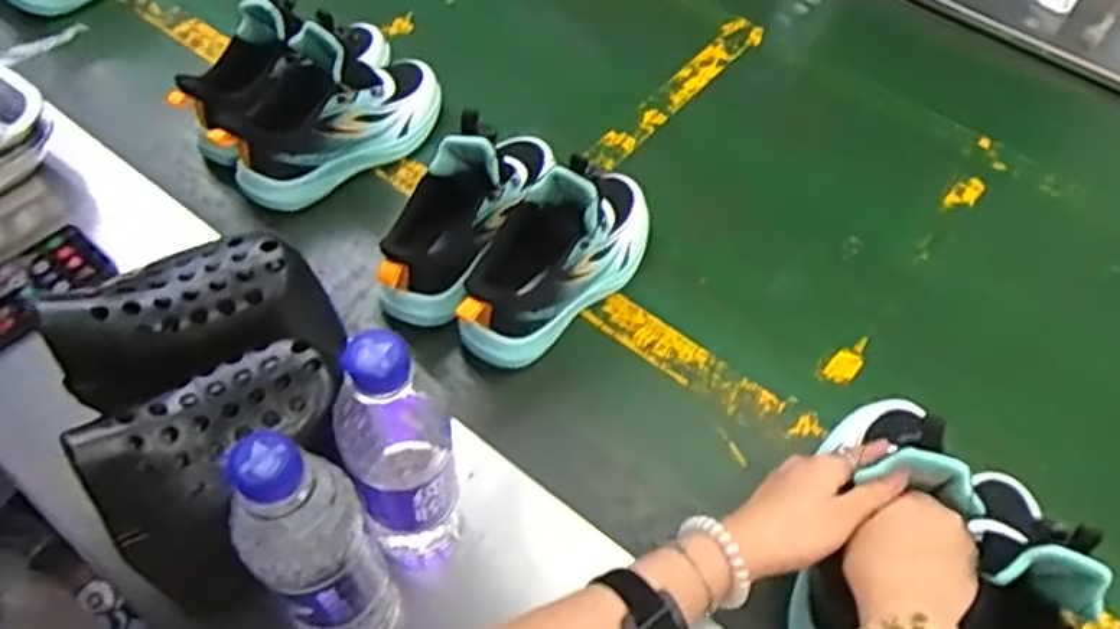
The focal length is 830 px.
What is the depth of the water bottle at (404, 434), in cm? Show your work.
Edges: (354, 335), (443, 555)
Real size ≈ 14.4 cm
Apparent size = √((443 − 354)² + (555 − 335)²) = 237 px
Distance from the camera = focal length × real size / apparent size = 830 × 14.4 / 237 = 50.4 cm
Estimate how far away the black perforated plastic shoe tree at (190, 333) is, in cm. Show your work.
Edges: (44, 341), (328, 296)
Real size ≈ 18.5 cm
Apparent size = √((328 − 44)² + (341 − 296)²) = 288 px
Distance from the camera = focal length × real size / apparent size = 830 × 18.5 / 288 = 53.3 cm
